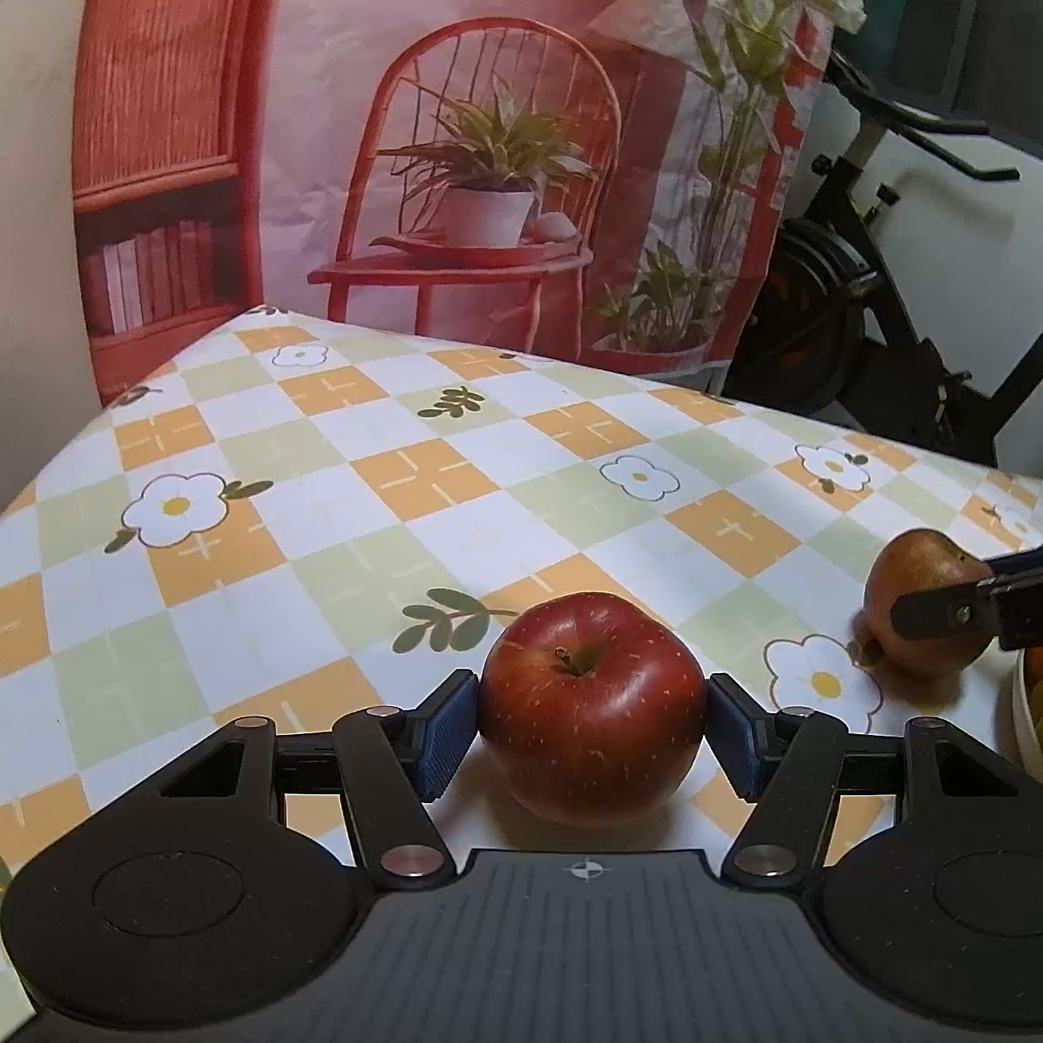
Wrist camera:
### A sideways reach starts at the shiny red apple at pixel (593, 700) and ends at the exercise bike at pixel (807, 353). Which image direction is that, left or right?
a: left
b: right
b

### The exercise bike at pixel (807, 353) is not as close as the shiny red apple at pixel (593, 700) to which side edge of the photo, left or right?
a: right
b: left
b

### Sorting by position in the frame with the highest in the image listed first, which of the exercise bike at pixel (807, 353) or the shiny red apple at pixel (593, 700) comes first?
a: the exercise bike
b: the shiny red apple
a

### Suppose a depth sensor's output is colored so far things are bright and near things are dark. Which of the exercise bike at pixel (807, 353) or the shiny red apple at pixel (593, 700) shows up brighter?
a: the exercise bike
b: the shiny red apple
a

